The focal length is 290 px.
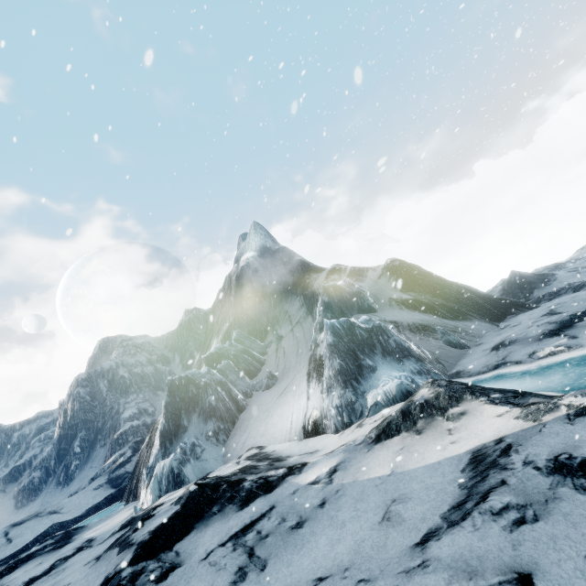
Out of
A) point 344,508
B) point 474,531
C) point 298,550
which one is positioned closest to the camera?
point 474,531

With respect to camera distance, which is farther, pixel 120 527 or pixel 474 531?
pixel 120 527

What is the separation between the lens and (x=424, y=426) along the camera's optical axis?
8711mm

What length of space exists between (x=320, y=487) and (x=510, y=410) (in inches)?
212

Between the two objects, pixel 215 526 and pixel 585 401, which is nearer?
pixel 585 401

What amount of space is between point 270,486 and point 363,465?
329 cm

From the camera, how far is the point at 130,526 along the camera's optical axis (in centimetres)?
1200

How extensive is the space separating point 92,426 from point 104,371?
12.3 m

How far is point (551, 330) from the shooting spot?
46.1 feet

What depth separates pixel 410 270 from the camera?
30.4 metres

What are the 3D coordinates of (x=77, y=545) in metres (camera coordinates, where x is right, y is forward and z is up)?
(-11.65, 15.84, -13.63)

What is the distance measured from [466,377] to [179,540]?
533 inches

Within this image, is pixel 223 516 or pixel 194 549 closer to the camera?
pixel 194 549

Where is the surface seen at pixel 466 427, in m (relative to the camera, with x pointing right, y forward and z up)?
(4.45, 7.51, -3.44)

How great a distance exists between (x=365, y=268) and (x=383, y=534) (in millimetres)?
33065

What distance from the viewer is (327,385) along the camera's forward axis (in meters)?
17.4

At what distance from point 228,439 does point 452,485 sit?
17.6 m

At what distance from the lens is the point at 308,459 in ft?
37.9

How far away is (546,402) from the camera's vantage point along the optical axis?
6113 millimetres

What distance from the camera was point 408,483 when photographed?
21.7 ft

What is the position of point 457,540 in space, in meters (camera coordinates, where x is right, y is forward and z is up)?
(2.36, 4.21, -3.56)

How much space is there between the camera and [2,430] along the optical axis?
73.6 meters

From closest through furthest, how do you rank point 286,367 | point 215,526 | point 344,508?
point 344,508 → point 215,526 → point 286,367
